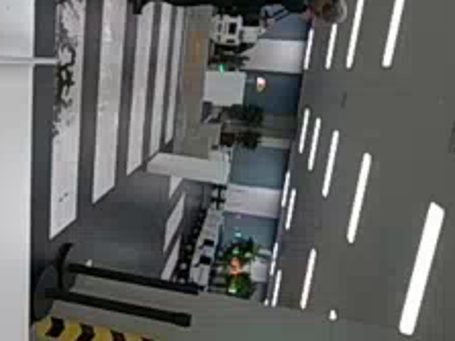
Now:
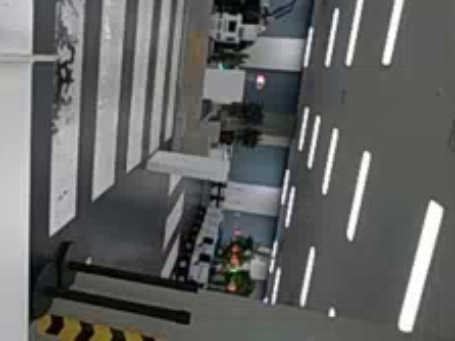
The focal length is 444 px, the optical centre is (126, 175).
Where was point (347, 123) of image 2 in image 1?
[348, 125]
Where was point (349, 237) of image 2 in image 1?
[350, 239]
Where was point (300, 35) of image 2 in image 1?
[301, 37]
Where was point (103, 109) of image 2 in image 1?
[103, 111]
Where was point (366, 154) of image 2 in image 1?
[366, 156]
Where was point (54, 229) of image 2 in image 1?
[54, 231]
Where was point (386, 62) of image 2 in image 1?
[387, 64]
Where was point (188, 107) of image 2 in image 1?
[189, 108]
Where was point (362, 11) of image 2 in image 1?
[362, 13]
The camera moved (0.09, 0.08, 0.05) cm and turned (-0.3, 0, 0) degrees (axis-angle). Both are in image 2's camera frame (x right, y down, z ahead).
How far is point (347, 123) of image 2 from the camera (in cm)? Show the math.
Same point in image 1: (348, 125)
Lens distortion: small
Without the rotation = (348, 125) rotated by (0.3, 0, 0) degrees = (348, 123)
Disparity in x = 348 - 347 = 1 px, too small to triangulate
Depth by eye ≈ 733.4 cm
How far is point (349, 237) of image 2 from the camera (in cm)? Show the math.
Same point in image 1: (350, 239)
Lens distortion: small
Without the rotation = (350, 239) rotated by (0.3, 0, 0) degrees = (350, 237)
Disparity in x = 350 - 349 = 1 px, too small to triangulate
Depth by eye ≈ 614.6 cm
